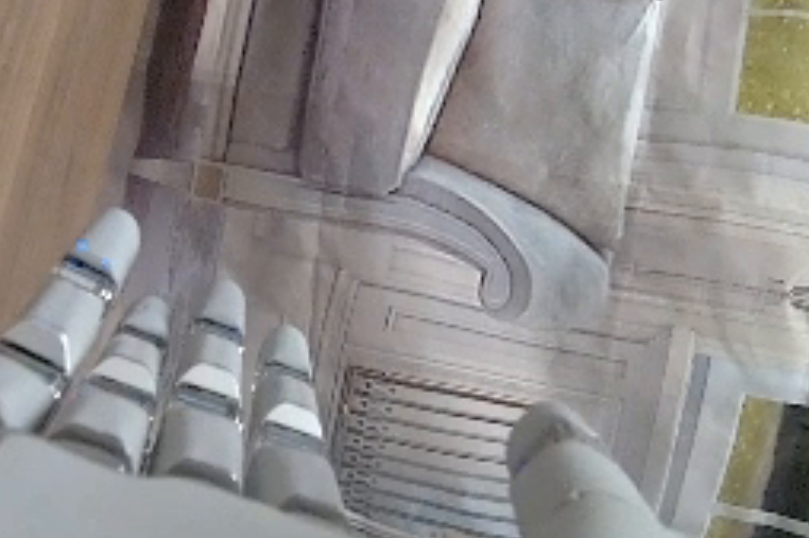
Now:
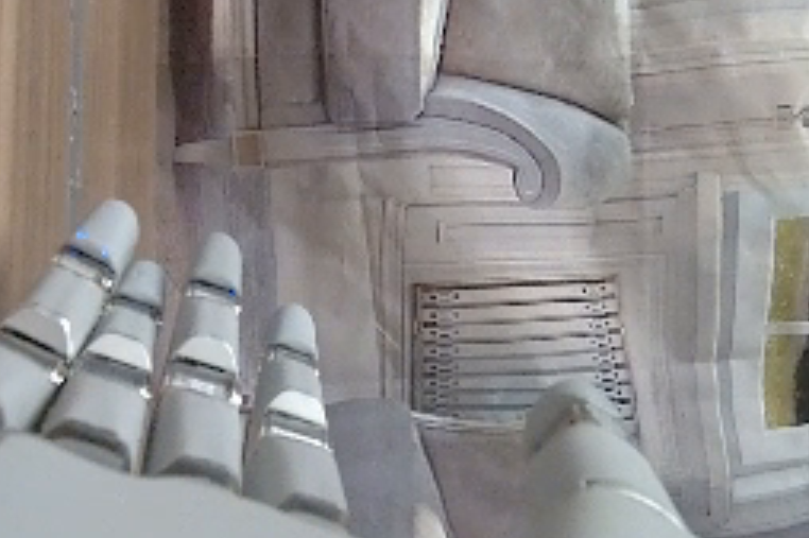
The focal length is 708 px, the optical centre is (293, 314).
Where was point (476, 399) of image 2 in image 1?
[391, 504]
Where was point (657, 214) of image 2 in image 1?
[622, 358]
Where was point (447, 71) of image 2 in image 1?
[433, 153]
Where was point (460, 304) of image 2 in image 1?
[395, 399]
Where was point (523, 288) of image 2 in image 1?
[465, 399]
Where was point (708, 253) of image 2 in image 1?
[668, 411]
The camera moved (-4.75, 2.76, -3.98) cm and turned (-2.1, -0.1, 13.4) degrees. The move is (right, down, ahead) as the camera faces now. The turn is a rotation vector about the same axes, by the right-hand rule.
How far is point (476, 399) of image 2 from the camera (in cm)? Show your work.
Same point in image 1: (391, 504)
Lens distortion: small, but non-square pixels can throw off triangulation
Estimated depth: about 58.0 cm
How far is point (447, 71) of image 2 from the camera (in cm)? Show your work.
Same point in image 1: (433, 153)
Lens distortion: small, but non-square pixels can throw off triangulation
Estimated depth: about 56.8 cm
